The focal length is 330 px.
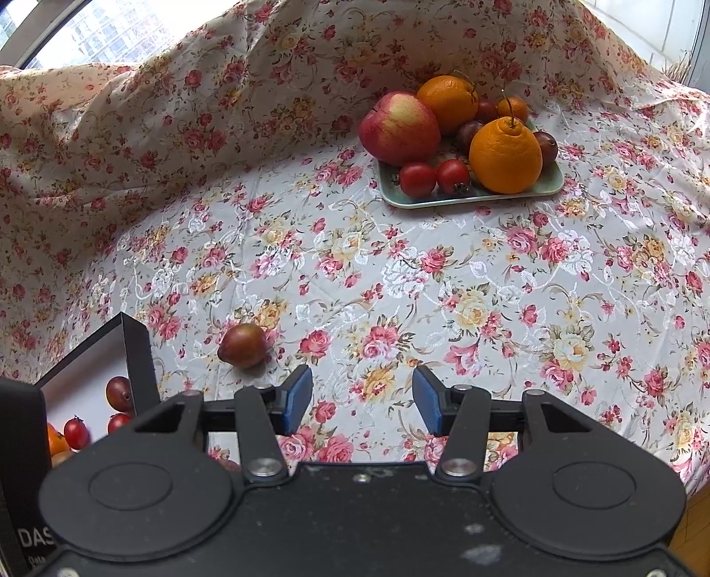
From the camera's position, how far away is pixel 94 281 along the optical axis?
0.353m

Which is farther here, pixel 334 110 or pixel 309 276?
pixel 334 110

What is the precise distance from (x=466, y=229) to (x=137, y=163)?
40.5 centimetres

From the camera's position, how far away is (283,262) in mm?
293

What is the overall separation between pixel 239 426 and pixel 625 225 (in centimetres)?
33.7

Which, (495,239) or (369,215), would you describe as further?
(369,215)

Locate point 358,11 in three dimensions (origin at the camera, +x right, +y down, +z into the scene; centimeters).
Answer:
(-0.7, -28.3, 24.6)

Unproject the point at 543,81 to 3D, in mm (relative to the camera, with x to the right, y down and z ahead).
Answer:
(218, -255, 299)

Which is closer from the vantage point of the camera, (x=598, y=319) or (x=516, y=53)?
(x=598, y=319)

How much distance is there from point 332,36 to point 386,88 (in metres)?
0.087

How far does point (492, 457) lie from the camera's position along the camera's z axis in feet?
0.626

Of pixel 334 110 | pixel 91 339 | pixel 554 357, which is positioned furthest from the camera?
pixel 334 110

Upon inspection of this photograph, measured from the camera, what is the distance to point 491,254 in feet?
0.841

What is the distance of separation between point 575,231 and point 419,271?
0.490 feet

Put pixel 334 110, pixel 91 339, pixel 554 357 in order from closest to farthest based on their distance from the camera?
pixel 554 357
pixel 91 339
pixel 334 110

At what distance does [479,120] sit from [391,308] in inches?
8.55

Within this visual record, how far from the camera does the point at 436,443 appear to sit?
0.667 ft

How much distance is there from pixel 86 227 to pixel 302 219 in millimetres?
362

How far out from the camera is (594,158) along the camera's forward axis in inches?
10.88

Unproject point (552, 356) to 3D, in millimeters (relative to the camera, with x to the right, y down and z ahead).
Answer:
(137, 48, 211)

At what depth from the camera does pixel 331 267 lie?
281 millimetres

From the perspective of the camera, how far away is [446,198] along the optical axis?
29.0 cm

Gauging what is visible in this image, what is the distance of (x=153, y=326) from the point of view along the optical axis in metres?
0.293
